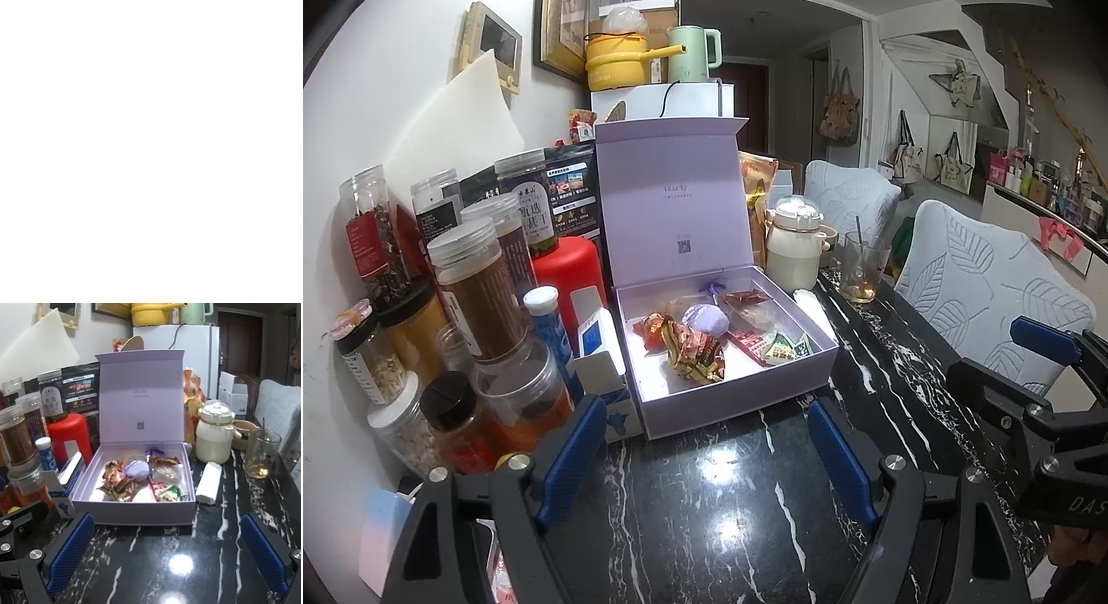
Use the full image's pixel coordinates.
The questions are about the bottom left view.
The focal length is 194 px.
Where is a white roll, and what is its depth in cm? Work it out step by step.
Position in the image: (208, 483)
Endpoints: (199, 480), (219, 485)
Size in pixels = sqrt((219 - 199)^2 + (485 - 480)^2) = 21 px
Physical size: about 4.5 cm
Distance from the camera = focal length * physical size / size in pixels = 194 * 4.5 / 21 = 41.6 cm
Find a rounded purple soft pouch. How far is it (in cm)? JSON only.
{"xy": [135, 469], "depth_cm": 42.3}
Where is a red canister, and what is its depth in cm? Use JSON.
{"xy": [68, 438], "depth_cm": 38.2}
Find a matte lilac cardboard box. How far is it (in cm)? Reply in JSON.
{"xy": [134, 510], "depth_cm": 31.9}
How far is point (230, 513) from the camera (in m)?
0.362
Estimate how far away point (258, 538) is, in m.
0.092
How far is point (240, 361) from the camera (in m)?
3.336
